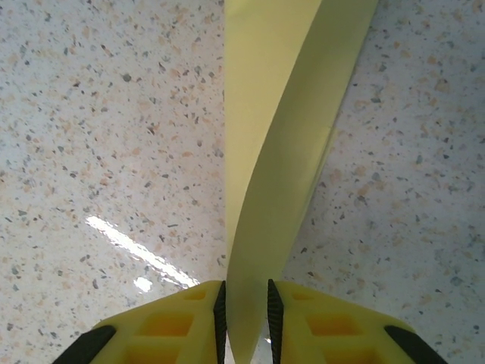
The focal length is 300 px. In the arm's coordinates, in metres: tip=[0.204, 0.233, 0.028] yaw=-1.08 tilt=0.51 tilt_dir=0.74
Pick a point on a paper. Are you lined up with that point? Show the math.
Paper: pixel (292, 49)
Spot straight below the gripper: (254, 278)
Error right in the image ~ 0.016 m
Error up in the image ~ 0.085 m
Image right, in the arm's axes = (cos(yaw), sin(yaw)) = (cos(-1.08), sin(-1.08)) = (0.471, -0.882)
Image up, in the arm's axes = (-sin(yaw), cos(yaw)) = (0.882, 0.471)
Move = error right * image right + error up * image up = 0.016 * (0.471, -0.882) + 0.085 * (0.882, 0.471) = (0.083, 0.026) m
Target = tip + move = (0.204, 0.233) + (0.083, 0.026) = (0.287, 0.259) m
Length of the move = sqrt(0.083**2 + 0.026**2) = 0.087 m
Lined up (within 0.02 m)? 0.087 >= 0.02, so no
